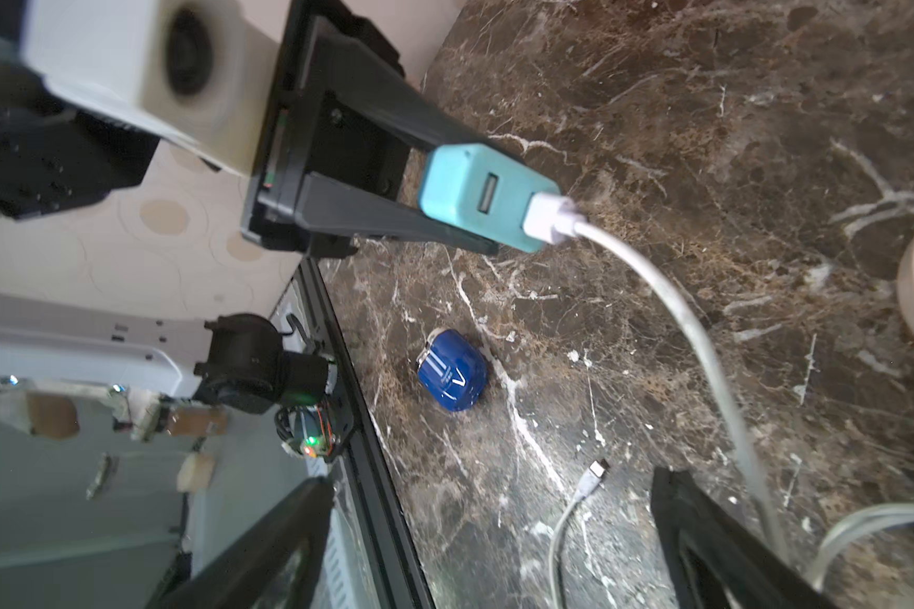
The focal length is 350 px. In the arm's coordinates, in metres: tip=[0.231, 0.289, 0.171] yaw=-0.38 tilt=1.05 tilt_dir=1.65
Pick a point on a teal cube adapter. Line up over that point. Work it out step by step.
Teal cube adapter: pixel (479, 189)
Going straight down, the gripper lands at: (659, 481)
Error right in the picture ≈ 0.007 m, ignoring height (the point only appears left of the landing spot because of the viewpoint)
Error up in the picture ≈ 0.082 m
Picture right, in the arm's axes = (cos(yaw), sin(yaw)) = (cos(-0.38), sin(-0.38)) = (0.929, -0.371)
Picture up, in the arm's axes = (-sin(yaw), cos(yaw)) = (0.371, 0.929)
Move = error right × picture right + error up × picture up = 0.007 × (0.929, -0.371) + 0.082 × (0.371, 0.929) = (0.037, 0.074) m
Target = tip + move = (0.231, 0.289) + (0.037, 0.074) = (0.268, 0.363) m
Length of the move = √(0.037² + 0.074²) = 0.083 m
Lined up before moving (within 0.02 m)? 0.083 ≥ 0.02, so no
